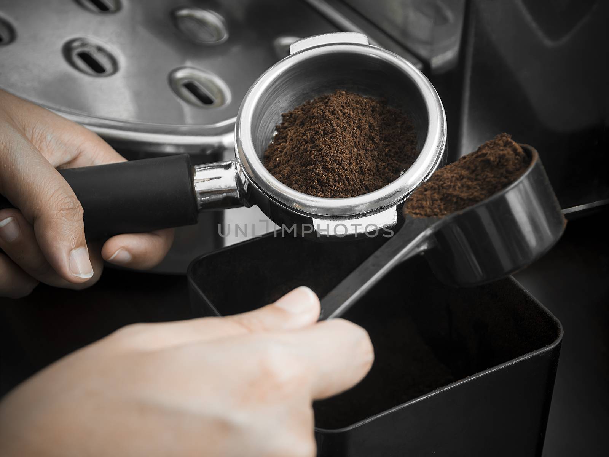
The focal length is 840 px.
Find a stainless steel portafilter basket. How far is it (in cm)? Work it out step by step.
Pixel: (315, 82)
Edges: (251, 202), (408, 63)
Apparent size = sqrt((408 - 251)^2 + (202 - 63)^2) = 210 px
Real size ≈ 7.3 cm
Distance from the camera = focal length * real size / apparent size = 840 * 7.3 / 210 = 29.2 cm
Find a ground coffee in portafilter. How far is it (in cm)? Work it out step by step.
Pixel: (341, 146)
Edges: (264, 155), (415, 138)
Apparent size = sqrt((415 - 264)^2 + (155 - 138)^2) = 152 px
Real size ≈ 5.3 cm
Distance from the camera = focal length * real size / apparent size = 840 * 5.3 / 152 = 29.3 cm
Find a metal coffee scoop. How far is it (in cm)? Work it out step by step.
Pixel: (467, 239)
Edges: (321, 300), (557, 203)
Apparent size = sqrt((557 - 321)^2 + (300 - 203)^2) = 255 px
Real size ≈ 8.1 cm
Distance from the camera = focal length * real size / apparent size = 840 * 8.1 / 255 = 26.7 cm
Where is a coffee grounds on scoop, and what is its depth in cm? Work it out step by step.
Pixel: (469, 178)
Edges: (405, 214), (523, 151)
Apparent size = sqrt((523 - 405)^2 + (214 - 151)^2) = 134 px
Real size ≈ 4.3 cm
Distance from the camera = focal length * real size / apparent size = 840 * 4.3 / 134 = 27.0 cm
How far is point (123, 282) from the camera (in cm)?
36.2
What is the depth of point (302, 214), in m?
0.270
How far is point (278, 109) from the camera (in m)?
0.308
